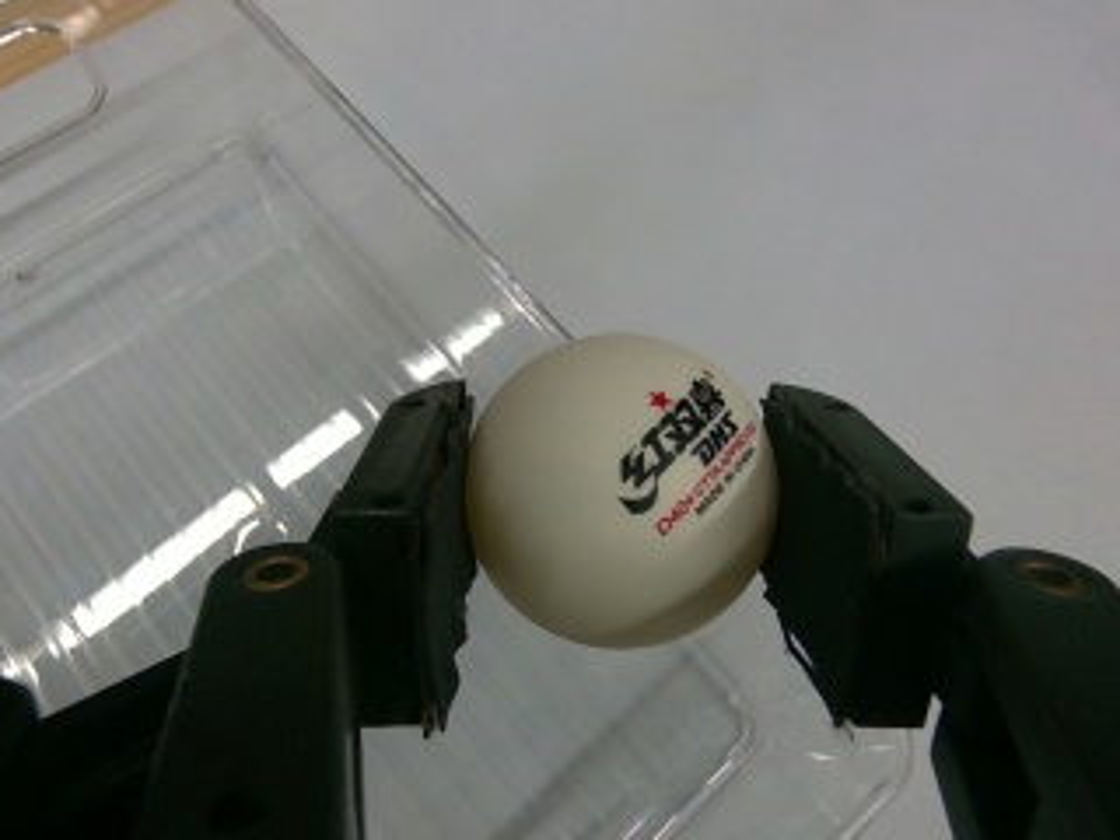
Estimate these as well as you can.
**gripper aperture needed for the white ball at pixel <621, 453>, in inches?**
~1.4 in.

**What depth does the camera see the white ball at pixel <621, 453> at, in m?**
~0.081 m.

